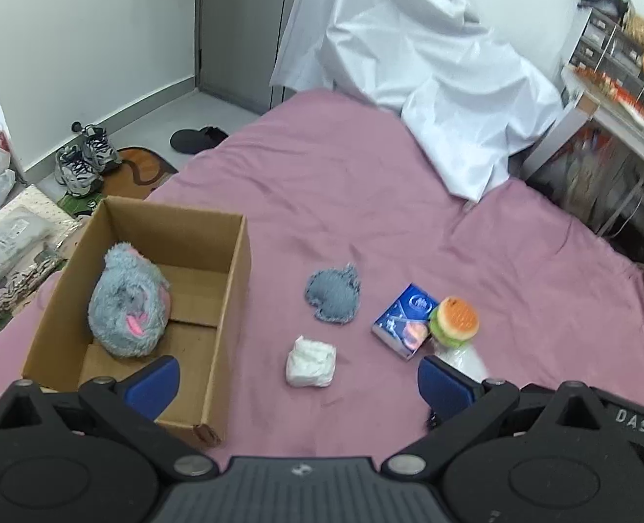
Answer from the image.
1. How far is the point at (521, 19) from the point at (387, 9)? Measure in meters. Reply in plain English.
About 0.424 meters apart.
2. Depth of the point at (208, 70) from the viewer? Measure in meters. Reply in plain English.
Roughly 1.484 meters.
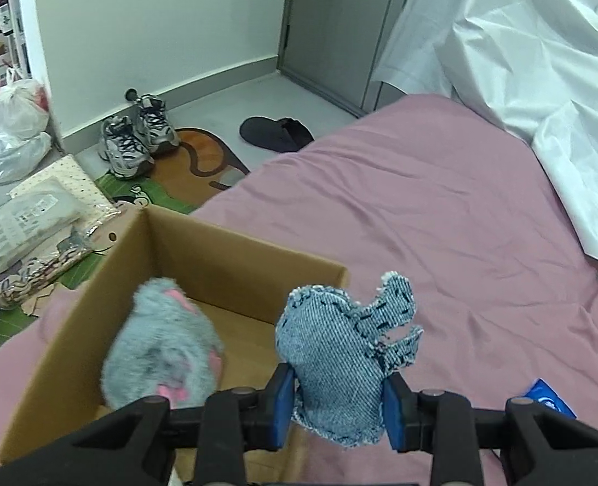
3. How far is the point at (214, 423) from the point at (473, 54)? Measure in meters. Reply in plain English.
About 0.674 meters apart.
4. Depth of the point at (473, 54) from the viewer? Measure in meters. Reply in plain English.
Roughly 0.574 meters.
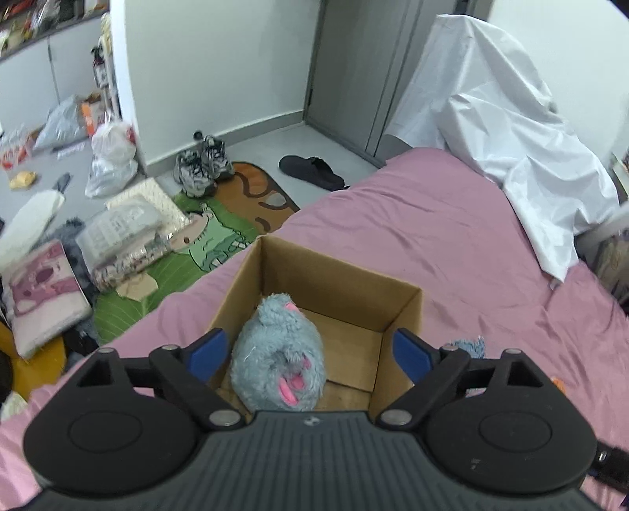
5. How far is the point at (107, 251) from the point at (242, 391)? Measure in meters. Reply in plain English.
About 0.817 meters apart.
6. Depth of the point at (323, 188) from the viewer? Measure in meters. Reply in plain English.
Roughly 1.177 meters.
